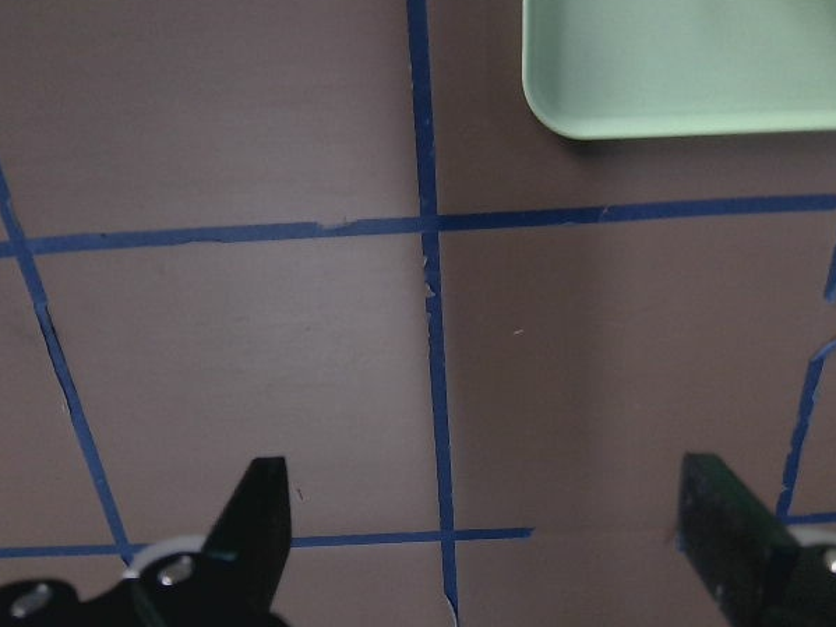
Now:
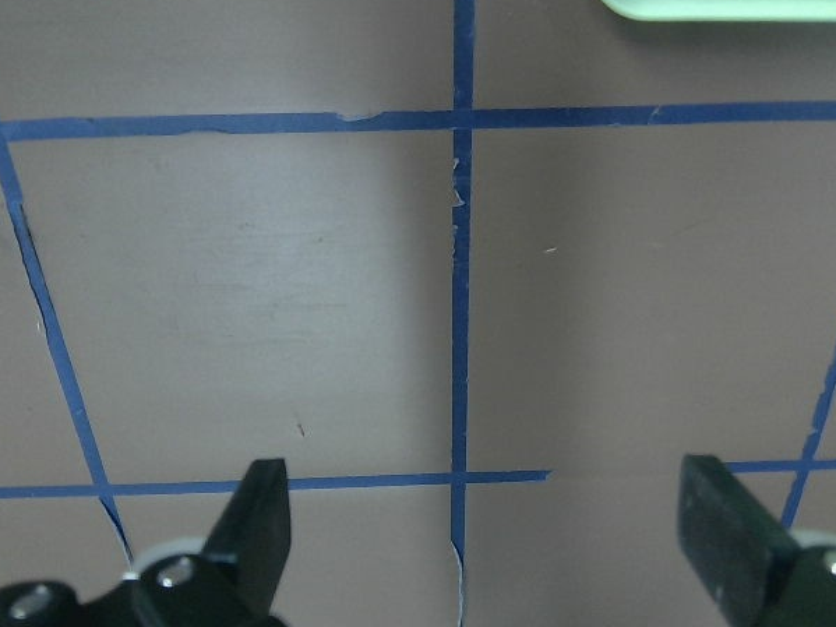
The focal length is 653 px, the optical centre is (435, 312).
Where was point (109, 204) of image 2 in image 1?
[122, 304]
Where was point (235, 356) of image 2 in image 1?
[237, 431]
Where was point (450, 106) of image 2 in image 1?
[417, 214]
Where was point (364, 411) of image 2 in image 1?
[356, 477]
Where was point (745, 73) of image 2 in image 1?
[686, 174]
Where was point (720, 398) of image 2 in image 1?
hidden
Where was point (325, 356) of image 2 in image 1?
[318, 429]
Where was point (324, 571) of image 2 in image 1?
[327, 621]
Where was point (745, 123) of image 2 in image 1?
[690, 217]
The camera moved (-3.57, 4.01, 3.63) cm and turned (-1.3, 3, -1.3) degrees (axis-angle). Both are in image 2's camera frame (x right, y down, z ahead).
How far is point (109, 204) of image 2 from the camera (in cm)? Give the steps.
Same point in image 1: (122, 304)
Lens distortion: small
With the camera's turn undone = (122, 304) rotated by (1.3, -3, 1.3) degrees = (79, 281)
Shift in y = 281 - 204 = 77 px
Pixels from centre = 281 - 312 = -31 px
Depth = (focal length * move down - pixels from centre * move ahead) / shift = (653 * 4.01 - (-31) * 3.63) / 77 = (2618.53 - (-112.53)) / 77 = 2731.06 / 77 = 35.5 cm
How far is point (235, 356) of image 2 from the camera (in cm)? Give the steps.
Same point in image 1: (237, 431)
Lens distortion: small
With the camera's turn undone = (237, 431) rotated by (1.3, -3, 1.3) degrees = (197, 413)
Shift in y = 413 - 356 = 57 px
Pixels from centre = 413 - 312 = 101 px
Depth = (focal length * move down - pixels from centre * move ahead) / shift = (653 * 4.01 - 101 * 3.63) / 57 = (2618.53 - 366.63) / 57 = 2251.9 / 57 = 39.5 cm
